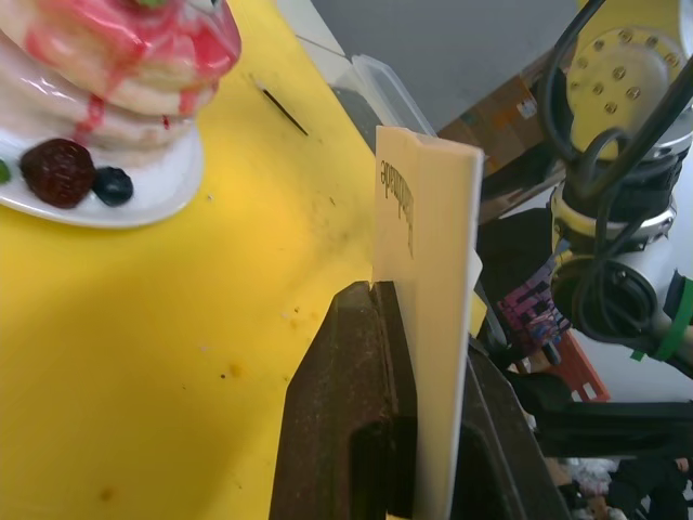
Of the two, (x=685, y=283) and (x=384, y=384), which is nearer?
(x=384, y=384)

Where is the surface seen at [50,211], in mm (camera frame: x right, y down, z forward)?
(-78, -13, 113)

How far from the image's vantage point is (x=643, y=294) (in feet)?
0.821

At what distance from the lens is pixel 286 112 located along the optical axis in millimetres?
286

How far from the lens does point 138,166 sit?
143 mm

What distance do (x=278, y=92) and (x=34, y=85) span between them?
0.684ft

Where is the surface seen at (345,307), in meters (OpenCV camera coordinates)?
(0.000, 0.008, 0.075)

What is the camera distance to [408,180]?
6.4cm

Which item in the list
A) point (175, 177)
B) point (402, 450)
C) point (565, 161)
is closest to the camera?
point (402, 450)

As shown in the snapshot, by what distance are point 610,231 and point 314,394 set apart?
245 millimetres

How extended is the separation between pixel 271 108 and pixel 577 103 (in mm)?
175

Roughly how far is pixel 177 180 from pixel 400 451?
0.136 m

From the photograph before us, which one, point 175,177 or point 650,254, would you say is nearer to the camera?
point 175,177

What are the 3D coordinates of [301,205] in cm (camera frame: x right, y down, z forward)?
(-2.4, -3.0, 24.1)

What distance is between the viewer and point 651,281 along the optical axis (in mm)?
249

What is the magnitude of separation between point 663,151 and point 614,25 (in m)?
0.063

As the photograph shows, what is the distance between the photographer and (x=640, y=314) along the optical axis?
25.4 centimetres

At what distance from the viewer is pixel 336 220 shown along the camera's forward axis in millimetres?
264

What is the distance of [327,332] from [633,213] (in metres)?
0.235

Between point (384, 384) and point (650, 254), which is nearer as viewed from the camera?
point (384, 384)

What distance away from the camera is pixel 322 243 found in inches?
9.35

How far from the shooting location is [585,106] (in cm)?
20.7

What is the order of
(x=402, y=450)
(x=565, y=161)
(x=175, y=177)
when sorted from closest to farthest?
1. (x=402, y=450)
2. (x=175, y=177)
3. (x=565, y=161)
